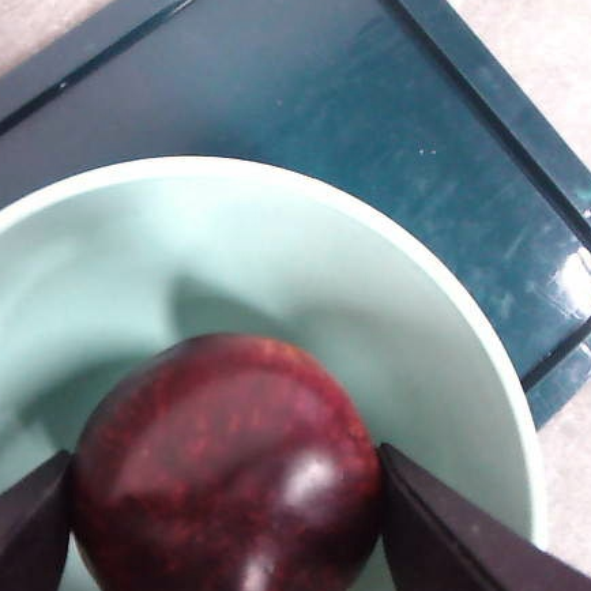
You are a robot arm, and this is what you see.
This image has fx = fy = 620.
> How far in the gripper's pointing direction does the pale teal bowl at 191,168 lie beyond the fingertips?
~1.0 centimeters
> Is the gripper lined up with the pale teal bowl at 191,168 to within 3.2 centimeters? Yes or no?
no
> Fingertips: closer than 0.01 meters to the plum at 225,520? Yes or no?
no
